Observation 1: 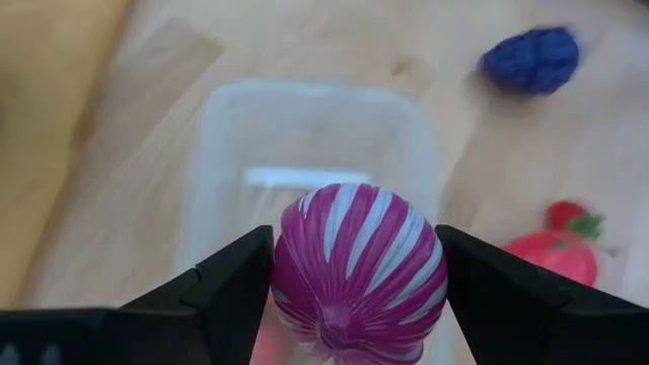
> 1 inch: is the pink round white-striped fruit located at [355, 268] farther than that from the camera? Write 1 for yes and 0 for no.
1
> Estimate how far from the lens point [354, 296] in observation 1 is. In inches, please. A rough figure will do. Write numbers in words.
three inches
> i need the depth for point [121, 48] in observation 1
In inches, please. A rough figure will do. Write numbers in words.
nine inches
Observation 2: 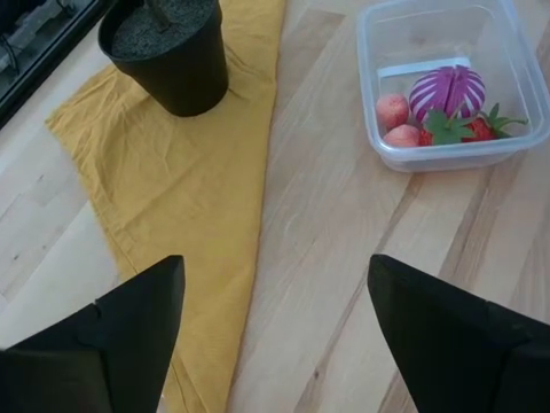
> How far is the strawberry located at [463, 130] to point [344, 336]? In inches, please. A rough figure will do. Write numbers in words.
seven inches
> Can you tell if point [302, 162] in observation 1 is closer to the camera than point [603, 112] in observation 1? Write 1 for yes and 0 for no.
1
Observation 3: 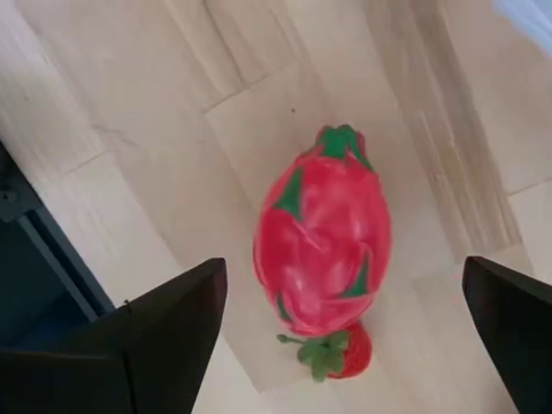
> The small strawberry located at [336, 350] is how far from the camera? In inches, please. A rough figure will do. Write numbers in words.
six inches
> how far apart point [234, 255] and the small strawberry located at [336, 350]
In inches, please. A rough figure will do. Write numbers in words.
two inches
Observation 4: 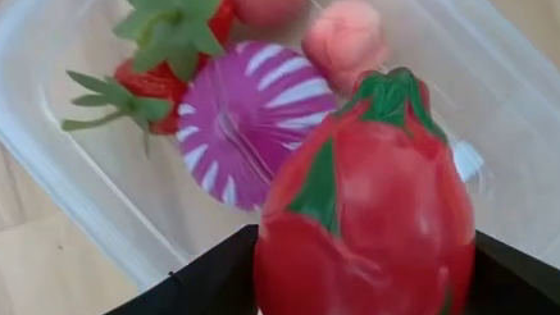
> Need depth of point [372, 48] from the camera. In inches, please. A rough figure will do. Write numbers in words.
five inches
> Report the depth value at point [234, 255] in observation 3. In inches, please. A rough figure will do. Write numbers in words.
seven inches
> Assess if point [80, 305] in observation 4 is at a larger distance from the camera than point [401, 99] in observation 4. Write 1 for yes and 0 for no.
1
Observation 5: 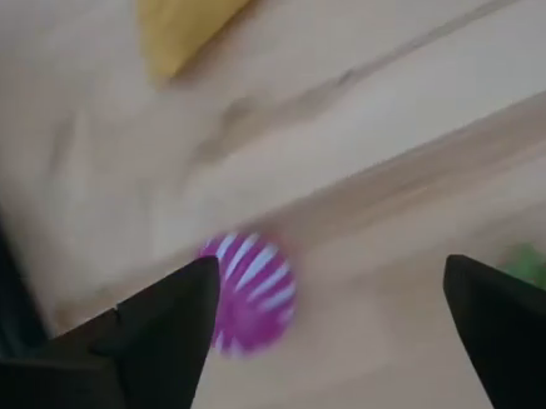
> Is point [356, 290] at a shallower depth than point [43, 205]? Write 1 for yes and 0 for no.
1
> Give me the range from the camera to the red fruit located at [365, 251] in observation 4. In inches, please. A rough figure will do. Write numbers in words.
three inches
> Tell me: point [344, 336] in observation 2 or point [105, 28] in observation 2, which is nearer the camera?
point [344, 336] in observation 2
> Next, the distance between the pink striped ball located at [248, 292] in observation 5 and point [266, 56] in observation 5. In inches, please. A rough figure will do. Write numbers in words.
five inches
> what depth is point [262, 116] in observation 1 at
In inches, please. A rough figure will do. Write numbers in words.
nine inches
